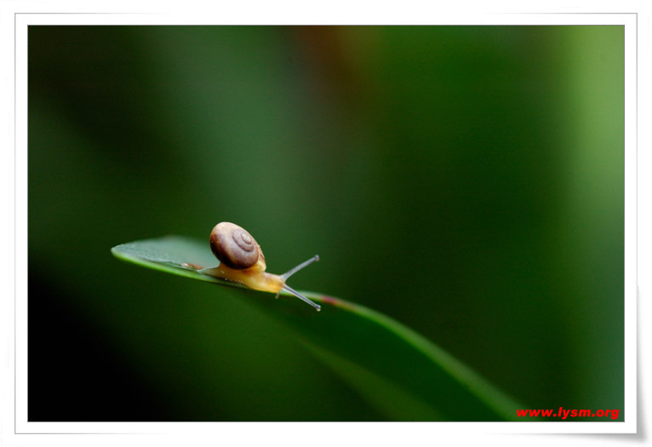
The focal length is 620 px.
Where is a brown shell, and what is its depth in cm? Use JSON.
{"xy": [234, 246], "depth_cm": 8.7}
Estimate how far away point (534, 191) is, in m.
0.11
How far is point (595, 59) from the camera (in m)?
0.10
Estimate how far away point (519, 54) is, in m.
0.11
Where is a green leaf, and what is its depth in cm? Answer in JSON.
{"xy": [353, 345], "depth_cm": 7.3}
